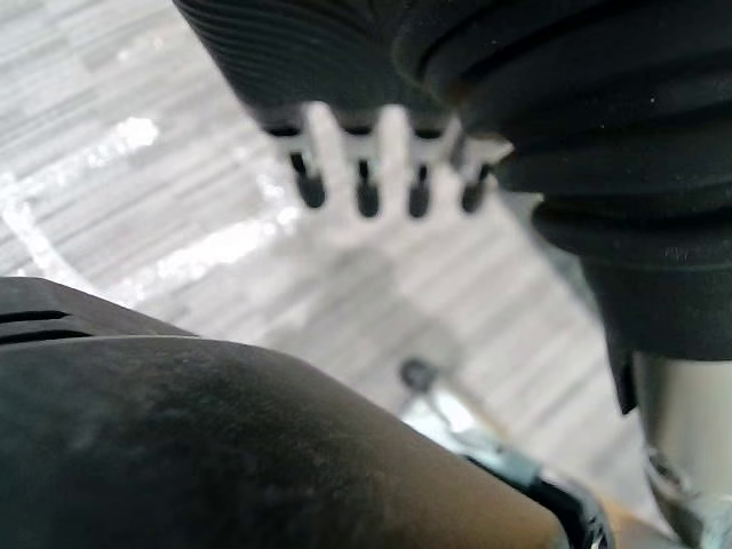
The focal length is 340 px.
- I need the actual distance from the surface at [643, 325] to the surface at [477, 300], not the on-screen one.
- My estimate is 0.533 m.
- how far is it the surface at [436, 54] to the surface at [520, 403]
- 0.612 m
- I want to know how far the surface at [520, 403] is from the camera.
- Estimated at 0.585 m.
- What's the distance between the surface at [350, 459] and the surface at [8, 208]?
- Roughly 0.790 m in a straight line.
- At what distance from the camera does the surface at [379, 388] appear?
- Roughly 0.564 m from the viewpoint.
- Which is farther from the spot the photo was taken from, the surface at [436, 54] or the surface at [643, 325]?
- The surface at [643, 325], I'd say.
